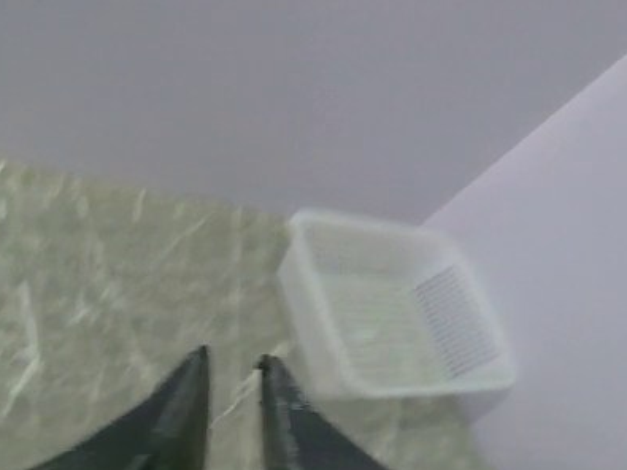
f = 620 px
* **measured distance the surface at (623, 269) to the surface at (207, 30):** 606 mm.
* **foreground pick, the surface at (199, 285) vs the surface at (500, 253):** The surface at (199, 285).
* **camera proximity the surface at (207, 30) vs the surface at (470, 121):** The surface at (207, 30).
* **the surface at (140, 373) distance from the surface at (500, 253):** 592 mm.
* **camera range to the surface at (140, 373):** 653 mm.
